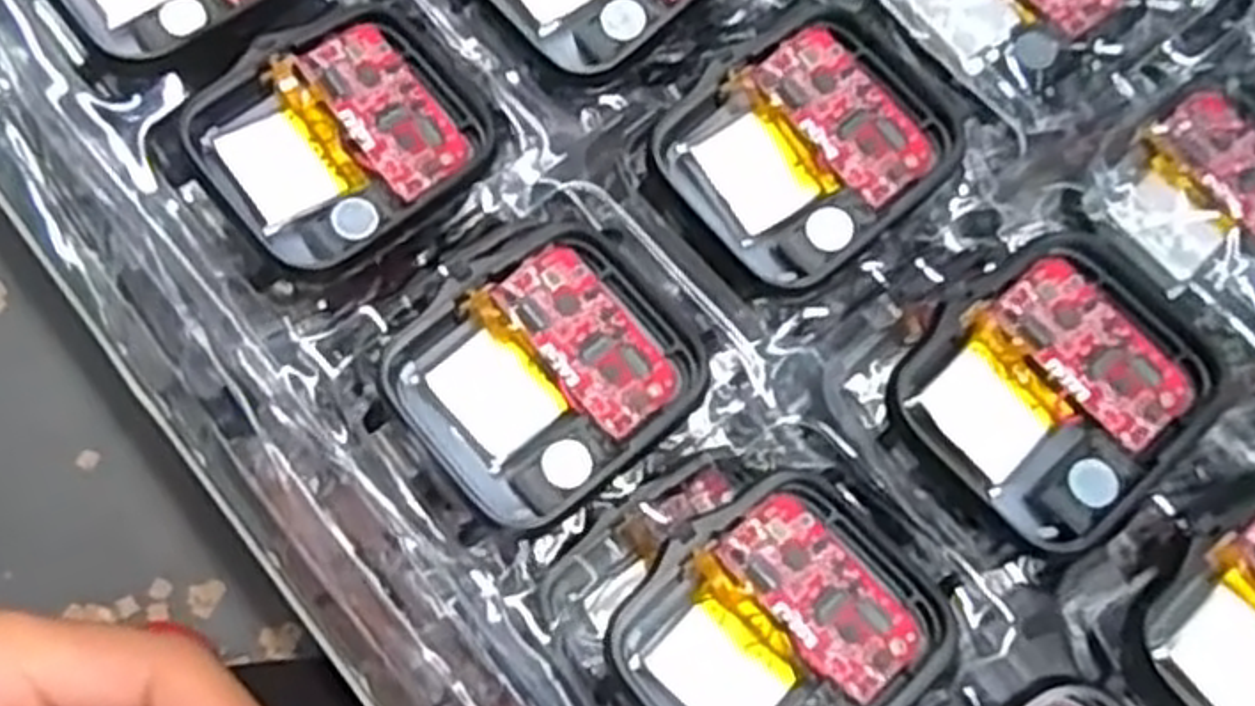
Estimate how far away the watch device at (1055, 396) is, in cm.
17.6
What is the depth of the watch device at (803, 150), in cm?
18.8
